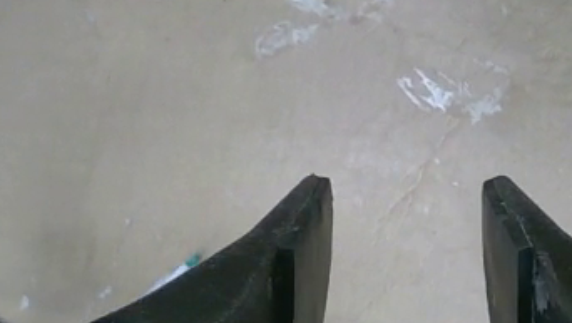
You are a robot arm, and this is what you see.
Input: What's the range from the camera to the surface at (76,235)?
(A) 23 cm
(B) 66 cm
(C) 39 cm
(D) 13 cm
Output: C
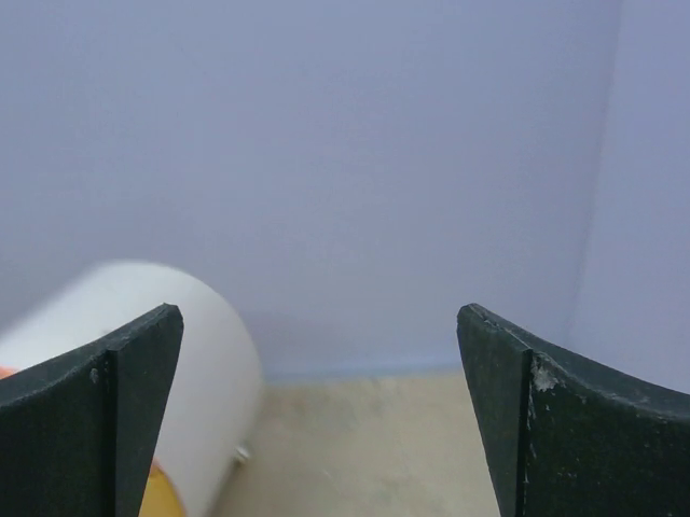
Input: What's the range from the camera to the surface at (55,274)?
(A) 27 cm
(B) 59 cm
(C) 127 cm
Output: B
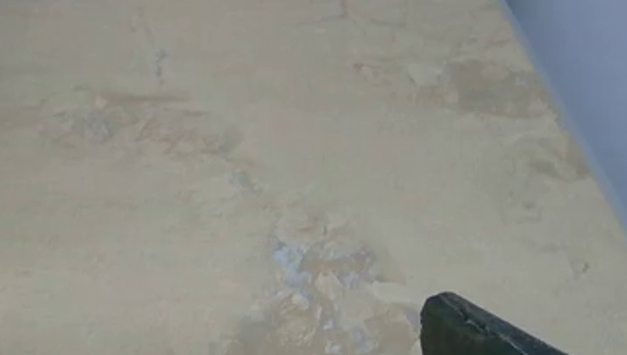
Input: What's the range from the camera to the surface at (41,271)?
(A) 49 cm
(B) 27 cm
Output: B
